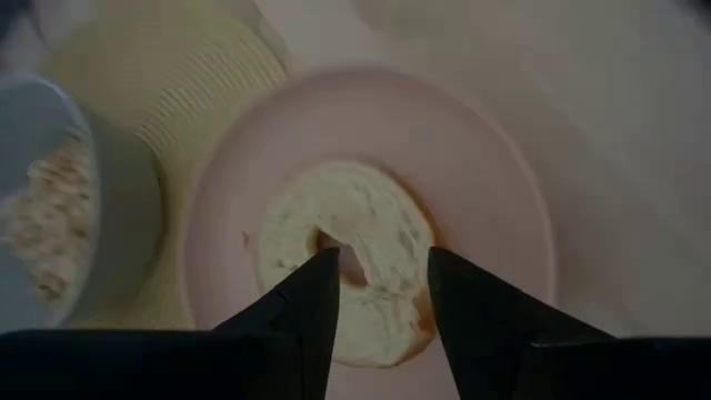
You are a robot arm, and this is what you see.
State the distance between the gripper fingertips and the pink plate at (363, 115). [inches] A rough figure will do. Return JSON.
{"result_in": 5}

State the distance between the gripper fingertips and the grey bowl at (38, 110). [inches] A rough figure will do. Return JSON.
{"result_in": 11}

